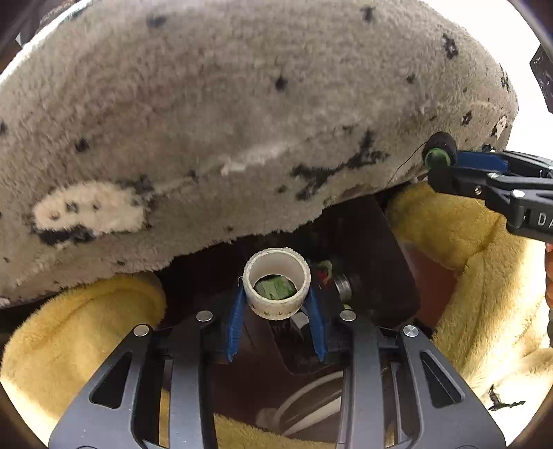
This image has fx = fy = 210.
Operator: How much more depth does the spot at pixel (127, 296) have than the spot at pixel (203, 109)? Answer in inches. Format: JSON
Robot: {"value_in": 5.9}
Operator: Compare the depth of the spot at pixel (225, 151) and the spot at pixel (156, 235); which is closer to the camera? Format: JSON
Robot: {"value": "spot at pixel (225, 151)"}
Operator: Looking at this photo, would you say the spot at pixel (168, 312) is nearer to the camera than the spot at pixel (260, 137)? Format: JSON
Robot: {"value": false}
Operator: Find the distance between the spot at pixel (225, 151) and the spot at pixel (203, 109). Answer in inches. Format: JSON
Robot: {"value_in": 1.2}
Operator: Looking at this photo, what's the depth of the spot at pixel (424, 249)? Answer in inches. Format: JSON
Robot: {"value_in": 13.8}
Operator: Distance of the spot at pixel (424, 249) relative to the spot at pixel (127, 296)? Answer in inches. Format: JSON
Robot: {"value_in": 20.5}
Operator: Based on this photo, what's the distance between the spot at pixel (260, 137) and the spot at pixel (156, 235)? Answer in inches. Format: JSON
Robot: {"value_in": 4.0}
